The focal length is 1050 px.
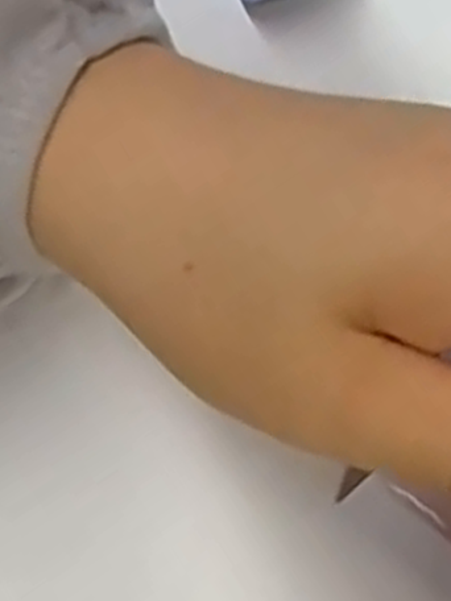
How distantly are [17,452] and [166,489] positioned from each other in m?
0.036

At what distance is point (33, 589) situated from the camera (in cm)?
25.6

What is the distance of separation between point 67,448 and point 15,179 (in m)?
0.091

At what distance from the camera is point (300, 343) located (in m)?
0.164

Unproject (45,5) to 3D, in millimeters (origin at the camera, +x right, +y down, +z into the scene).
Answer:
(-30, -50, 177)

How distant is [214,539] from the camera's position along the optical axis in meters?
0.250

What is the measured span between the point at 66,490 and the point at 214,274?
0.107 m

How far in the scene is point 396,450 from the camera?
0.166m

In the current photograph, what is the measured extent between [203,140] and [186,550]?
116 mm

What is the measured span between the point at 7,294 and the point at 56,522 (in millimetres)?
68

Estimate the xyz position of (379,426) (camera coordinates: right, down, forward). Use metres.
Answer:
(0.024, 0.020, 0.166)

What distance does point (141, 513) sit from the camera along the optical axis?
253 mm

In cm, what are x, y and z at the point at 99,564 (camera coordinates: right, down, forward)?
(-2.9, 6.2, 25.5)

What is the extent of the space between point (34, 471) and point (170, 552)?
0.037 metres

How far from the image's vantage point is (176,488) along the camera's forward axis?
0.251 metres

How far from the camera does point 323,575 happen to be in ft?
0.793

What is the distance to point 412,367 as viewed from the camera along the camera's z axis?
0.165 m

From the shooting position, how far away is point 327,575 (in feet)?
0.793
